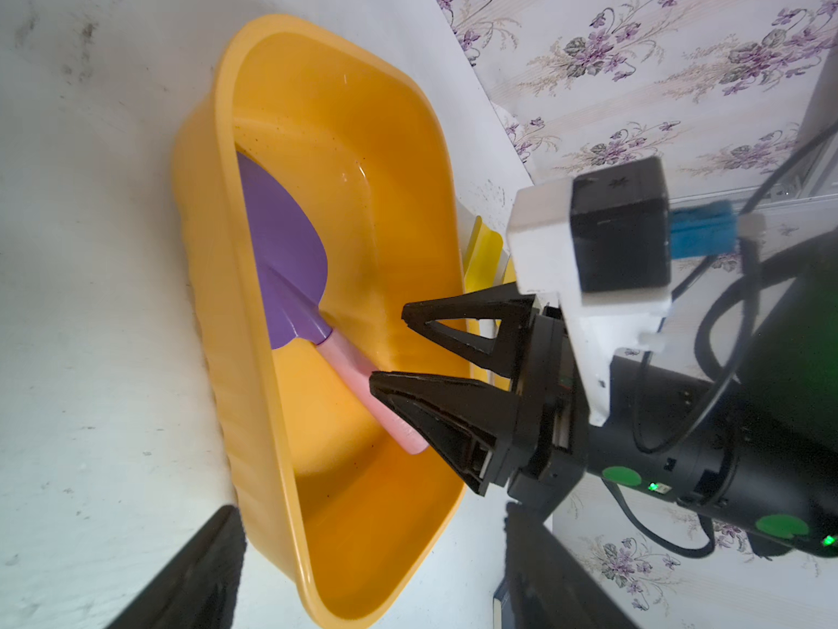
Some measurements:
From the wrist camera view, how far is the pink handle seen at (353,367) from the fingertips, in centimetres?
13 centimetres
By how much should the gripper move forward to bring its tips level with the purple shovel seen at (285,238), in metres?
0.13 metres
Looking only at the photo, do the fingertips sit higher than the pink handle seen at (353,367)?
no
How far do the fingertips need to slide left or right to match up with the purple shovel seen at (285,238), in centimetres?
5 centimetres to the left
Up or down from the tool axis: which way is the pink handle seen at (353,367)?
down
